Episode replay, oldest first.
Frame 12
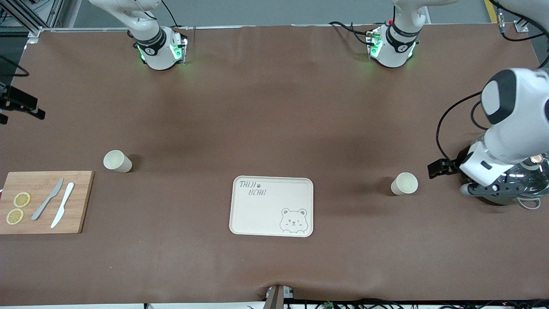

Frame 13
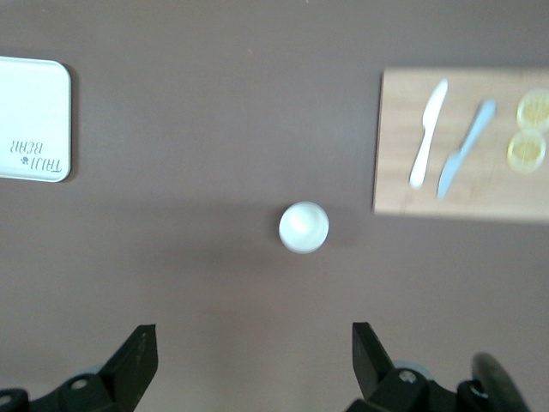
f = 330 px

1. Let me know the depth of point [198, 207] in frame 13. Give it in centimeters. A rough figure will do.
62 centimeters.
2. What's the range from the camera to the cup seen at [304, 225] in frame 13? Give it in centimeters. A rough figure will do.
56 centimeters.
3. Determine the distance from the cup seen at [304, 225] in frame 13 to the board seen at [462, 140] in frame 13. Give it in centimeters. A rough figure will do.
30 centimeters.
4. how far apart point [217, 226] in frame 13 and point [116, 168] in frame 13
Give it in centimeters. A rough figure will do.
22 centimeters.
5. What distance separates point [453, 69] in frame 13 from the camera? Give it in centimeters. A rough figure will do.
55 centimeters.
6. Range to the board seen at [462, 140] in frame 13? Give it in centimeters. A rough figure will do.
56 centimeters.
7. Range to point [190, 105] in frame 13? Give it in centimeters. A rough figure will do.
60 centimeters.
